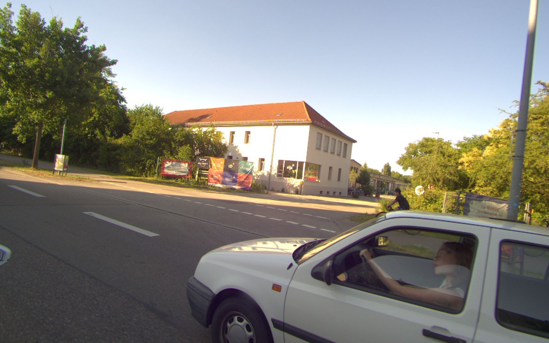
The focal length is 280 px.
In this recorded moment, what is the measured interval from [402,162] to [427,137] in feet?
11.4

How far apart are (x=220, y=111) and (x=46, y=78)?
35.1 metres

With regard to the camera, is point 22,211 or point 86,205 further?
point 86,205

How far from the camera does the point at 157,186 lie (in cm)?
1882

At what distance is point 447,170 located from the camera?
79.1 feet

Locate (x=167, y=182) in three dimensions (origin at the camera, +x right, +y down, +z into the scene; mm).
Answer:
(-8927, 284, 23308)

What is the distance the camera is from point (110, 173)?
2618cm

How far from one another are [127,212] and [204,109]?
163 feet

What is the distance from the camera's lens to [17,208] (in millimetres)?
7100

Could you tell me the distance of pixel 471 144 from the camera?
24232 mm

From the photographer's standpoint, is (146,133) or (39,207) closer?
(39,207)

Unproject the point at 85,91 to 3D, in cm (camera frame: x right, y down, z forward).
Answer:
(-1236, -549, 1834)

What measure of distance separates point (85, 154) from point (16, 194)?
81.0 ft

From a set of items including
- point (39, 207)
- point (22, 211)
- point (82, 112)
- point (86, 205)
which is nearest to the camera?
point (22, 211)

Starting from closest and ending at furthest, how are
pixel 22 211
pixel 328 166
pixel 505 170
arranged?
pixel 22 211
pixel 505 170
pixel 328 166

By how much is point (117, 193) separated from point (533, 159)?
17.6 meters

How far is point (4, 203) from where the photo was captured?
7.63 m

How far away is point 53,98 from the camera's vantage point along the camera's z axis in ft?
52.6

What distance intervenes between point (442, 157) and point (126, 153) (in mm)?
28309

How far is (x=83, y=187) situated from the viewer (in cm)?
1360

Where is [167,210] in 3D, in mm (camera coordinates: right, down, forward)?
(-3856, 1066, 10106)

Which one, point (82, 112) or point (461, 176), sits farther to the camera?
point (461, 176)

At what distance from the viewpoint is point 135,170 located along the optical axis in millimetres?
25089
